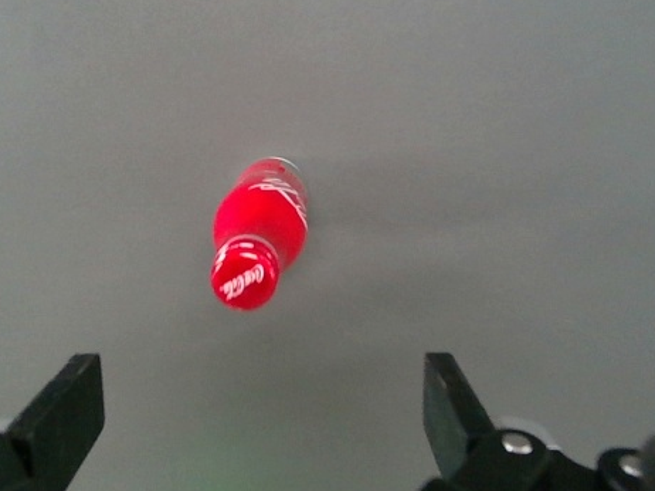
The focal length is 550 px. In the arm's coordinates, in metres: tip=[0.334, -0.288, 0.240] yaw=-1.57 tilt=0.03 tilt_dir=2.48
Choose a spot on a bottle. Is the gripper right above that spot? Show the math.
Bottle: at (261, 217)
Going straight down, the gripper lands at: (272, 278)
Gap right in the image ~ -0.008 m
Gap up in the image ~ 0.016 m
Image right, in the arm's axes = (cos(yaw), sin(yaw)) = (cos(-1.57), sin(-1.57)) = (0.001, -1.000)
Image up, in the arm's axes = (-sin(yaw), cos(yaw)) = (1.000, 0.001)
Move = gap right * image right + gap up * image up = -0.008 * (0.001, -1.000) + 0.016 * (1.000, 0.001) = (0.016, 0.008) m
New position = tip + move = (0.334, -0.288) + (0.016, 0.008) = (0.350, -0.280) m
Length of the move = sqrt(0.016**2 + 0.008**2) = 0.018 m
Lined up (within 0.02 m)? 0.018 < 0.02, so yes
